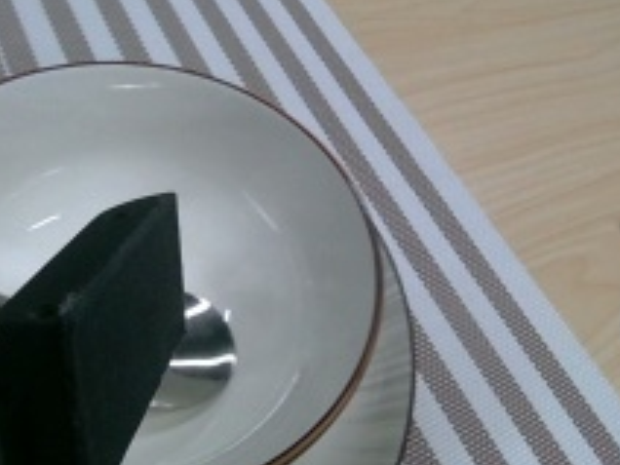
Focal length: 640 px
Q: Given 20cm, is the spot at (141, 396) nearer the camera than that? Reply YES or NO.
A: YES
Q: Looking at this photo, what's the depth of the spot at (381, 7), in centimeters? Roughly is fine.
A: 35cm
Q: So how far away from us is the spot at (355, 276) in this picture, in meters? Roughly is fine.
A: 0.16m
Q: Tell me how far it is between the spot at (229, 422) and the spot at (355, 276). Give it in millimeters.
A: 60mm
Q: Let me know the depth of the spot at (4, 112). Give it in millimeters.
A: 157mm
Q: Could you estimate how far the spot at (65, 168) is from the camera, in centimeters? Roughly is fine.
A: 17cm
